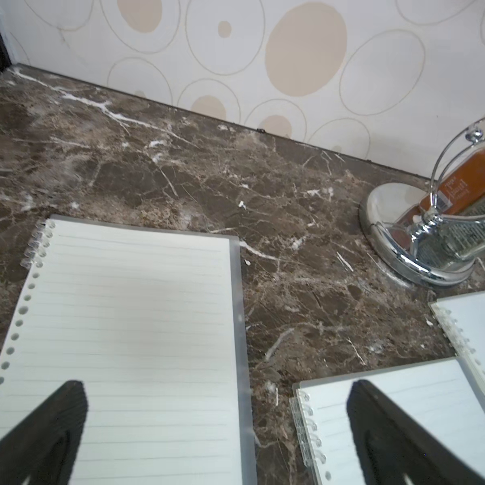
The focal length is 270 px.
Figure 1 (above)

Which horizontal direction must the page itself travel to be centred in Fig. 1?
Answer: Left.
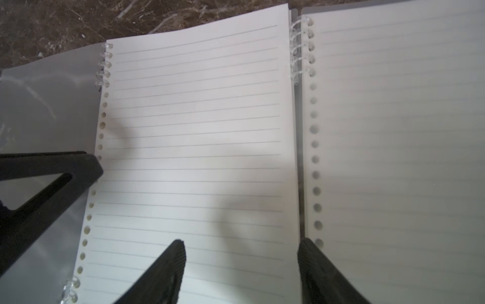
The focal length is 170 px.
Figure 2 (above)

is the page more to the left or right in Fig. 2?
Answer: Right.
